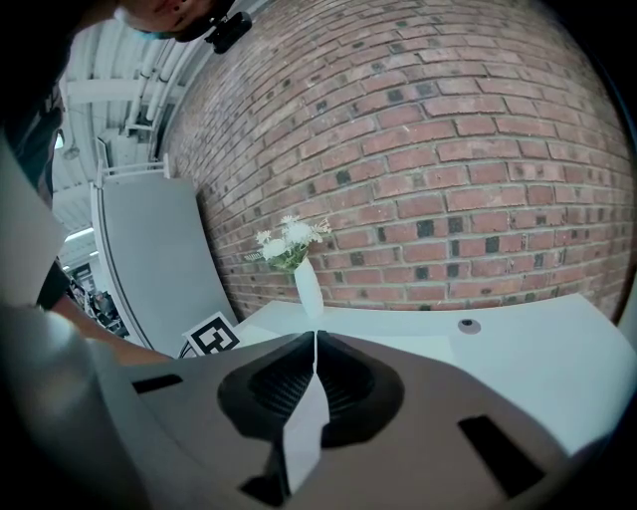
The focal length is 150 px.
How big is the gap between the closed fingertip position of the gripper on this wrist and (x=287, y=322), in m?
0.434

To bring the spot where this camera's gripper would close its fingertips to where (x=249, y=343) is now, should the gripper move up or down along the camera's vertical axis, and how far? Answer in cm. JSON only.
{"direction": "down", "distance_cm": 19.6}

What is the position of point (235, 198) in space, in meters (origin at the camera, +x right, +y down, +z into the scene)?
(-0.374, -0.265, 0.610)

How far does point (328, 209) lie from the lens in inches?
16.90

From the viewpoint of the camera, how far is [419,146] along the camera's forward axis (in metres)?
0.268

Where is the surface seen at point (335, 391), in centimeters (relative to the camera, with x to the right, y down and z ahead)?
(1.2, 8.7, 7.7)

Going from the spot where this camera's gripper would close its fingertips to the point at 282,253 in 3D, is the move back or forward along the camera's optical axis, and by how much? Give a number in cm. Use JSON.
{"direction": "forward", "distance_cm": 25.3}

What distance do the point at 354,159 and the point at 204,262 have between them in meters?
0.858

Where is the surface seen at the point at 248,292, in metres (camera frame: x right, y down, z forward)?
(-0.388, 0.198, 0.787)

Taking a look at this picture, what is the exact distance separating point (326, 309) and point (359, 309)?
0.384ft

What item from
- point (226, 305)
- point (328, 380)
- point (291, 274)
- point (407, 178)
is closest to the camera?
point (328, 380)

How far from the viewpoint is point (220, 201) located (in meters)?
0.675

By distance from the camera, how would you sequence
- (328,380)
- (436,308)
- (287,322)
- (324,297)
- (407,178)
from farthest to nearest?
1. (324,297)
2. (287,322)
3. (436,308)
4. (407,178)
5. (328,380)

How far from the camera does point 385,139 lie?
29.8cm

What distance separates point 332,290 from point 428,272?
301mm

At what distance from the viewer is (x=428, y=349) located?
216 mm

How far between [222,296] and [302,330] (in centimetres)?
62.5

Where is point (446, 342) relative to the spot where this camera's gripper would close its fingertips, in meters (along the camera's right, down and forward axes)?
(0.253, 0.110, 0.106)

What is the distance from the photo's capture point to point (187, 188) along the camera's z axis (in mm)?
634

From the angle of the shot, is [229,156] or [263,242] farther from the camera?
[229,156]

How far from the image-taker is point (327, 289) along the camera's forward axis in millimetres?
519

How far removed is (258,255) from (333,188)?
0.932ft

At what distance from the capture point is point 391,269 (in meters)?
0.394

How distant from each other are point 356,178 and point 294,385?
423mm

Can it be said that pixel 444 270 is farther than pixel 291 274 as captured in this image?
No

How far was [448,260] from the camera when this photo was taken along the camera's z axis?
1.027 ft

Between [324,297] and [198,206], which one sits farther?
[198,206]
